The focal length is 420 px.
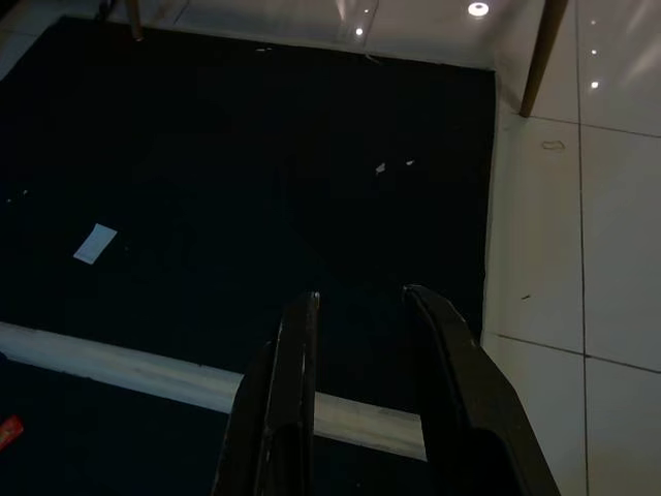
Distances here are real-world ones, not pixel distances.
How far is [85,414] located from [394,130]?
0.883 meters

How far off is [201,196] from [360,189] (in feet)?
1.191

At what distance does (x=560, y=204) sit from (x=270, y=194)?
650 millimetres

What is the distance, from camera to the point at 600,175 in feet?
3.157

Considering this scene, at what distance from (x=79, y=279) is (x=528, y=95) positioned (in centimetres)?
110.3

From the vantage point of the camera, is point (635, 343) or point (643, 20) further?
point (643, 20)

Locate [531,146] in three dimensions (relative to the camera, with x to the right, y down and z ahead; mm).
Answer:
(476, -230, 1005)

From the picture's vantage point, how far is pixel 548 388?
77.0 centimetres

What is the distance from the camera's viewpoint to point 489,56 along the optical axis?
1.150 meters

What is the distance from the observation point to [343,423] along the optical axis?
2.416ft

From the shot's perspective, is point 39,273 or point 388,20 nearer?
point 39,273

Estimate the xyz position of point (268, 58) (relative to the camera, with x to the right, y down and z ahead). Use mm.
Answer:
(-182, -512, 1165)

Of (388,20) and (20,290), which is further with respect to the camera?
(388,20)

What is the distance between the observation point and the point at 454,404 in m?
0.070

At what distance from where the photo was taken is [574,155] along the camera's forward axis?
3.249ft

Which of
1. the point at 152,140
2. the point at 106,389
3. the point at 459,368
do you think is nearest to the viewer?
the point at 459,368

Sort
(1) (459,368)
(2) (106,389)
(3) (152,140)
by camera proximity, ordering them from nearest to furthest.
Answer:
(1) (459,368)
(2) (106,389)
(3) (152,140)

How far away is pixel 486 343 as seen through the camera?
31.79 inches

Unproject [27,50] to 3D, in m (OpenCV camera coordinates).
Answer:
(-0.891, -0.558, 1.216)

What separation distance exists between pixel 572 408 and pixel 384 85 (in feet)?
2.775

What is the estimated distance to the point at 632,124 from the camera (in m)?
1.026

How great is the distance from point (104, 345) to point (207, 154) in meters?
0.480

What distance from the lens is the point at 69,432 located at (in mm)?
747
